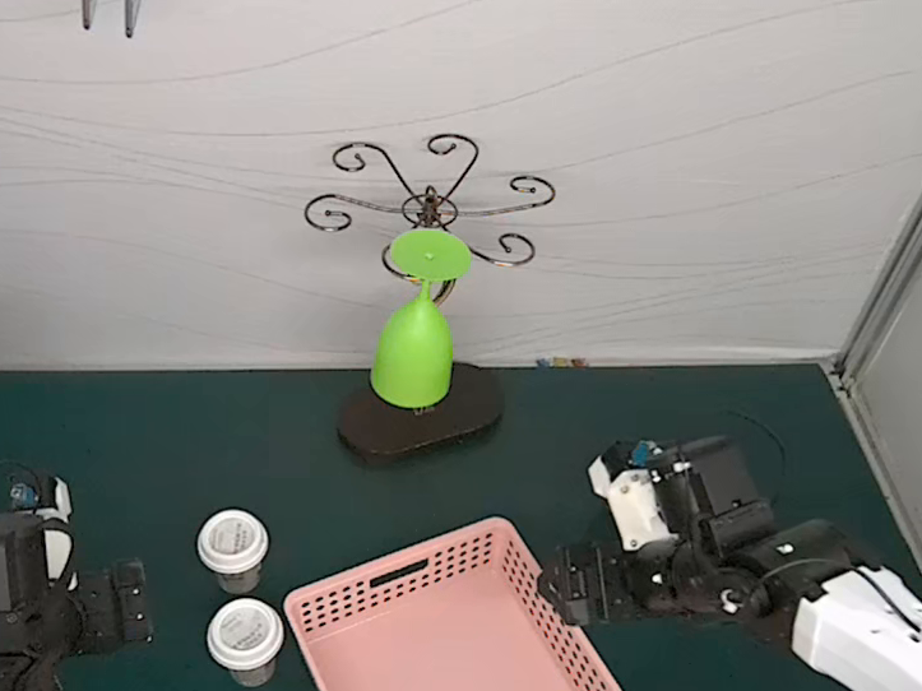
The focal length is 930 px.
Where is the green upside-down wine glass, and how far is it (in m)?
(412, 349), 0.924 m
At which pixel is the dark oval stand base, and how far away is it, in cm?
(370, 427), 117.0 cm
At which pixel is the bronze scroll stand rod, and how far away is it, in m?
(440, 217), 0.940 m
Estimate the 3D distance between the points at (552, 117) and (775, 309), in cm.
43.2
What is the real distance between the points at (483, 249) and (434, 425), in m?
0.331
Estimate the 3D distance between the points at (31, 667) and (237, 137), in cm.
64.2
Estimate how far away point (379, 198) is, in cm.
95.5
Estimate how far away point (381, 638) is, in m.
0.986
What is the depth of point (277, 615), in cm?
91.8
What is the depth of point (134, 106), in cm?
99.1
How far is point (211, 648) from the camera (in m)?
0.901
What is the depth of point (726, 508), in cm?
65.0
